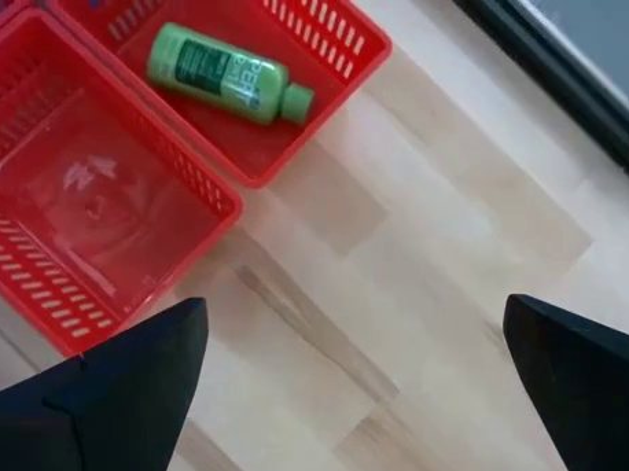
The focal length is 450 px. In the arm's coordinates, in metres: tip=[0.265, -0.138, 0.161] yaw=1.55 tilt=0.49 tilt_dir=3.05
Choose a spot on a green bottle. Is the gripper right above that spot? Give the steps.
Green bottle: pixel (224, 69)
Spot straight below the gripper: (331, 312)
Error right in the picture ≈ -0.064 m
Error up in the picture ≈ 0.140 m
Picture right, in the arm's axes = (cos(yaw), sin(yaw)) = (cos(1.55), sin(1.55)) = (0.021, 1.000)
Picture up, in the arm's axes = (-sin(yaw), cos(yaw)) = (-1.000, 0.021)
Move = error right × picture right + error up × picture up = -0.064 × (0.021, 1.000) + 0.140 × (-1.000, 0.021) = (-0.141, -0.061) m
New position = tip + move = (0.265, -0.138) + (-0.141, -0.061) = (0.124, -0.199) m
Length of the move = √((-0.141)² + (-0.061)²) = 0.154 m
Lined up (within 0.02 m)? 0.154 ≥ 0.02, so no
